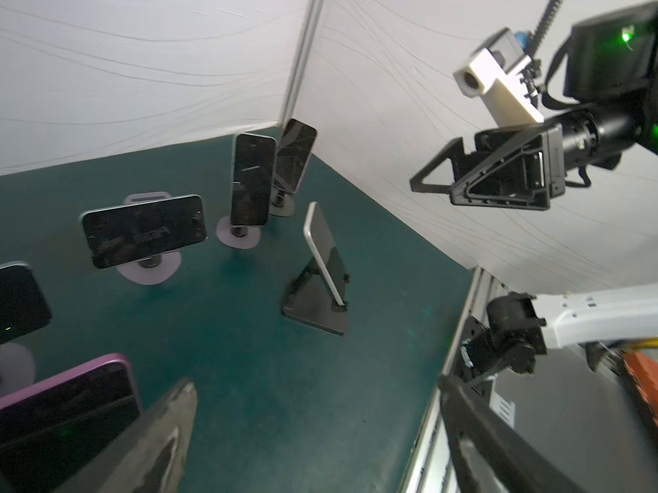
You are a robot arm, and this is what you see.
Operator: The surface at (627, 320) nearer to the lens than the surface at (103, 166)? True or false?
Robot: True.
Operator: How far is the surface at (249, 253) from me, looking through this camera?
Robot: The camera sees the surface at (249, 253) at a depth of 51.1 cm.
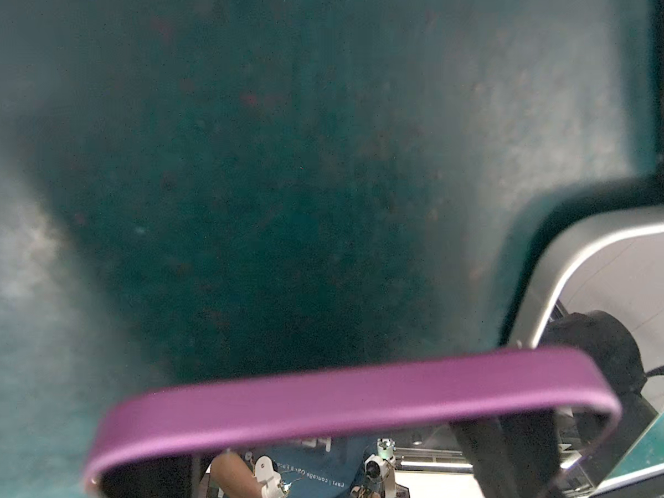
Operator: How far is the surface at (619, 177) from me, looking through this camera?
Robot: The camera sees the surface at (619, 177) at a depth of 7.6 cm.
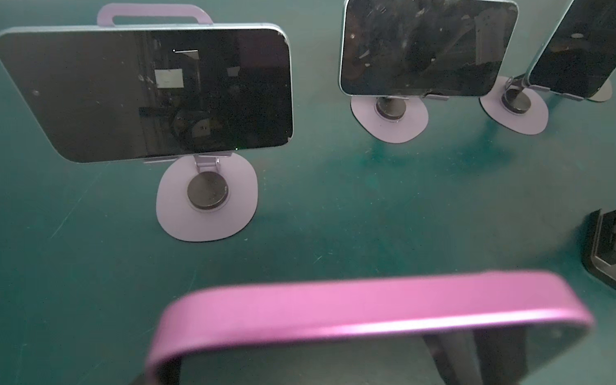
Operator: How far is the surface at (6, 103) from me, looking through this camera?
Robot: The camera sees the surface at (6, 103) at a depth of 27.6 cm.
